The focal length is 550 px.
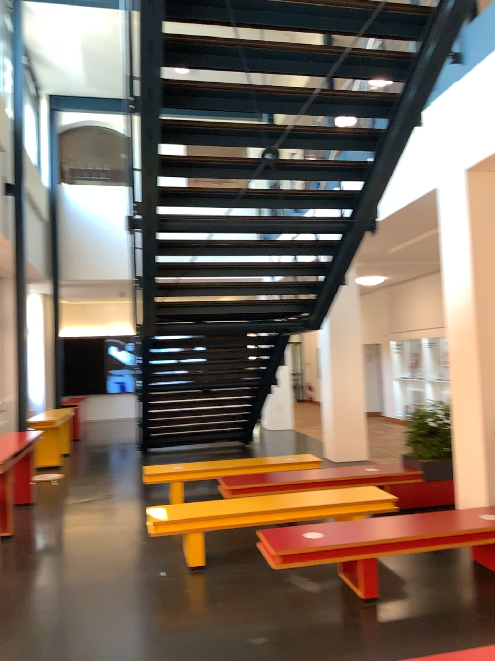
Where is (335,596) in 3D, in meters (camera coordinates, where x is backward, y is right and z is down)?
(-4.02, 0.65, 2.00)

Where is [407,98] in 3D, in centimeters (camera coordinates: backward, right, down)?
(-431, 126, -176)

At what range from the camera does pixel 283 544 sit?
13.1 ft

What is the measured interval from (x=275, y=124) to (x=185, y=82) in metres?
0.82

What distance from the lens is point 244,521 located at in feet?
15.6

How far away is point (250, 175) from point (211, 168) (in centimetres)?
36

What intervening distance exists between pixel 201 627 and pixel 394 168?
12.8 feet

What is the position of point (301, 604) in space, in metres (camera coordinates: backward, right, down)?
(-3.90, 0.39, 1.99)

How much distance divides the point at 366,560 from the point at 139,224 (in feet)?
10.9

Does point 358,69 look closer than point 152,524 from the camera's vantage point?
Yes

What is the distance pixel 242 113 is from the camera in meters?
4.38

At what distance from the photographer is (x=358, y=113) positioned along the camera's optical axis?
451 cm

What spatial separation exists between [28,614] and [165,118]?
3803 mm

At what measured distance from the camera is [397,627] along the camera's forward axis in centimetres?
357

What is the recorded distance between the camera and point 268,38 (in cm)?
393

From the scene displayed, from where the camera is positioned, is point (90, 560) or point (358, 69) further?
point (90, 560)

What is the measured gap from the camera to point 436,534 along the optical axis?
403cm

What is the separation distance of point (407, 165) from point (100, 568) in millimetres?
4362

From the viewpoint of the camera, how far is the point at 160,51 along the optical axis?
3896mm

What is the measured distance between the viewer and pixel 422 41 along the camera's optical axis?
13.3 ft
